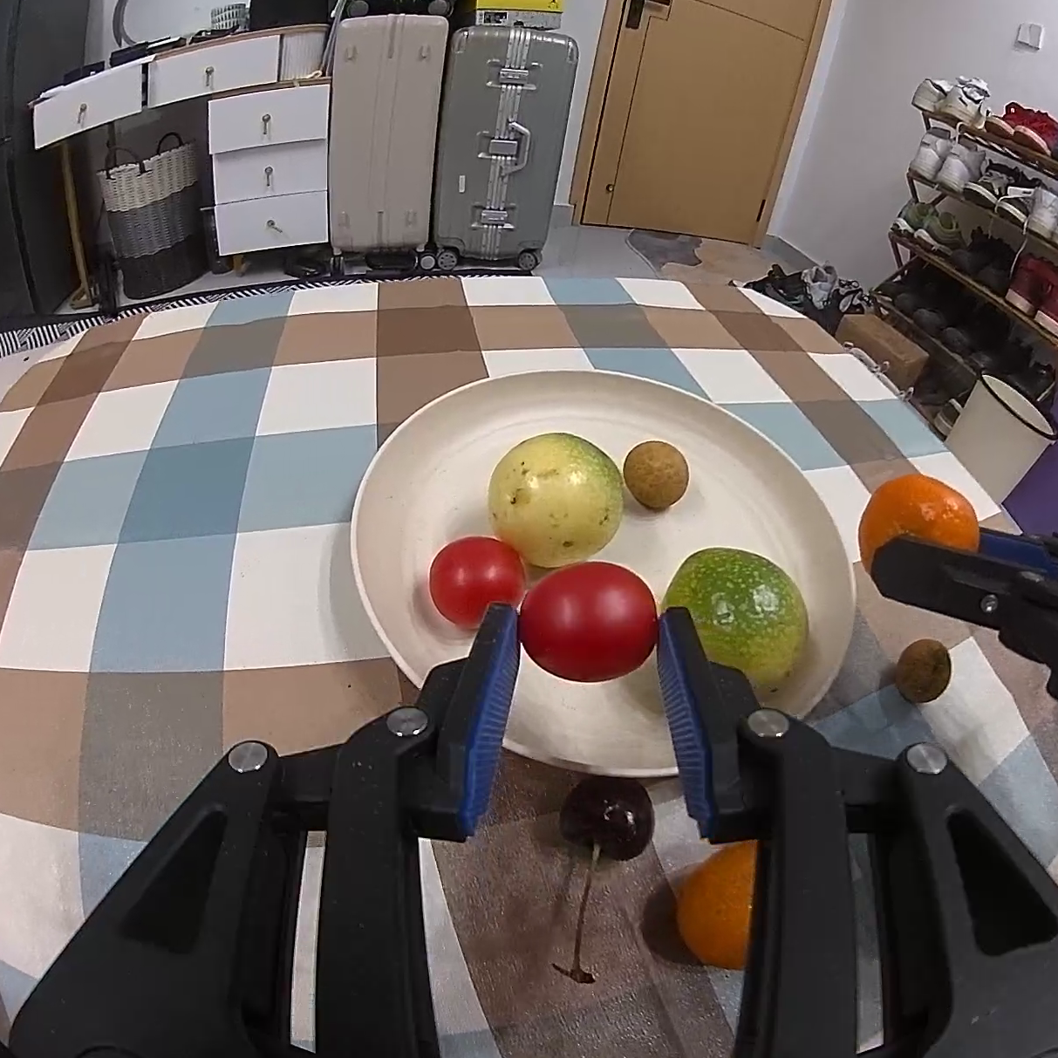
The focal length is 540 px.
Given that the slightly orange at (924, 507) won't move, must the red tomato at (590, 621) go left or right to reach it?
(A) right
(B) left

(A) right

in this photo, which way does the slightly orange at (924, 507) have to slide to end up at the plate at (419, 499): right or left?
(A) right
(B) left

(B) left

Tell me: is the red tomato at (590, 621) closer to or farther from the camera than the plate at (419, 499)?
(A) farther
(B) closer

(B) closer

With respect to the slightly orange at (924, 507), where is the plate at (419, 499) in depth from the camera: farther or closer?
(A) farther
(B) closer

(A) farther

Is the width of the red tomato at (590, 621) greater than 1 centimetre?
(A) Yes
(B) No

(A) Yes

